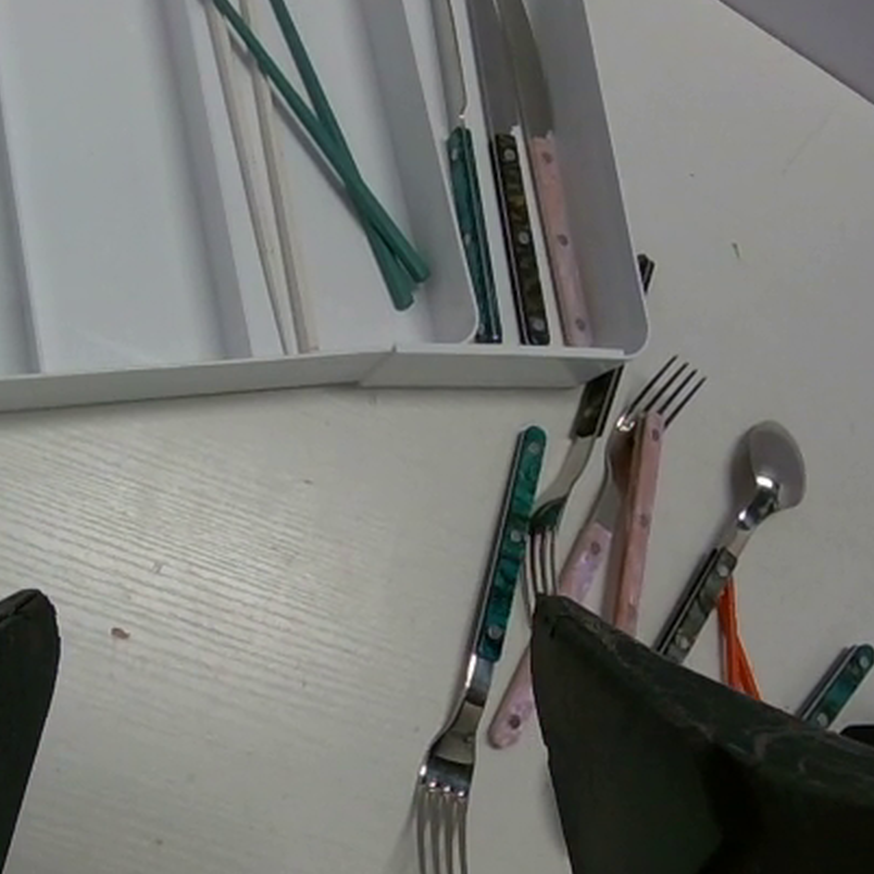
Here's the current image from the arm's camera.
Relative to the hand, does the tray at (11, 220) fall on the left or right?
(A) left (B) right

A

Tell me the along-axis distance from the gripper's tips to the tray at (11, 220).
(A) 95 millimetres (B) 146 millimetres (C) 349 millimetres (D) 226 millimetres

D

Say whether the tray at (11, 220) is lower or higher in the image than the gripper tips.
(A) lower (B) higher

B

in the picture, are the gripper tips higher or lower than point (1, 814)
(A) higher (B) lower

A

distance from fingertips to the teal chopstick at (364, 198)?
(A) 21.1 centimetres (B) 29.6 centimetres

B

